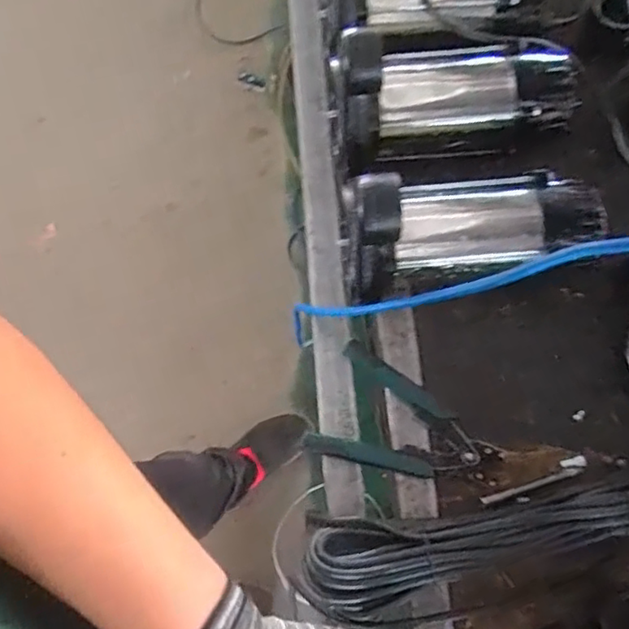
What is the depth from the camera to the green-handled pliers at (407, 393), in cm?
55.6
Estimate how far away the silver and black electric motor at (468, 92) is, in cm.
57.7
